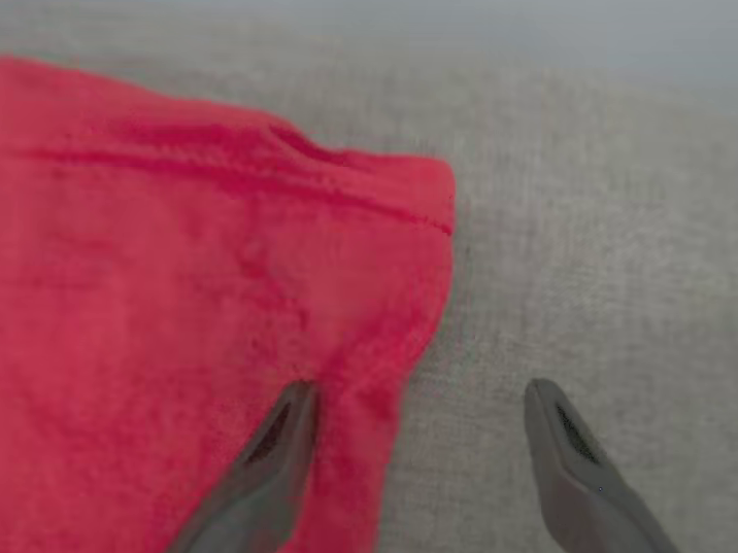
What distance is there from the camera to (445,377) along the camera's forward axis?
11.6 cm

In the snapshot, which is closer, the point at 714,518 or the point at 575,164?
the point at 714,518

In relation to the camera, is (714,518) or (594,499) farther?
(714,518)

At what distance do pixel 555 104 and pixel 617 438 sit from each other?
0.297 feet

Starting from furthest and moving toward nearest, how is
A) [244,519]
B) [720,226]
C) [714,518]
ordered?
[720,226] > [714,518] > [244,519]

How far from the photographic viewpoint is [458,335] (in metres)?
0.119

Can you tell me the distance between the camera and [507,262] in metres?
0.126

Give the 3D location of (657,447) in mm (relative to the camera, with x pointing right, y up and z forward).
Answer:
(66, -39, 110)

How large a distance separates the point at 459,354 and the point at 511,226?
0.120 ft

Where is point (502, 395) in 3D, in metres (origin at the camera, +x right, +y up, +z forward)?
(0.031, -0.028, 0.114)

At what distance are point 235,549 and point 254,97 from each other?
0.385ft

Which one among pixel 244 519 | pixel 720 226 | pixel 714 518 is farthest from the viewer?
pixel 720 226

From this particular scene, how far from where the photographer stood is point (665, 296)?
123mm

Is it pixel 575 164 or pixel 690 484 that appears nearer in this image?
pixel 690 484

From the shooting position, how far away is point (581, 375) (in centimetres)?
11.6

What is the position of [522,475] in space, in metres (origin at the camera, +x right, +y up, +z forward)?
(0.034, -0.044, 0.107)

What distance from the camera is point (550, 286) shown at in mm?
124

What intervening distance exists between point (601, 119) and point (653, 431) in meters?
0.084

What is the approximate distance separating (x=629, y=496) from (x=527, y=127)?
9.9 cm

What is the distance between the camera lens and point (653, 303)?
0.400ft

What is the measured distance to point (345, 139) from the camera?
0.454ft

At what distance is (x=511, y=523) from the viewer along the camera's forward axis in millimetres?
105
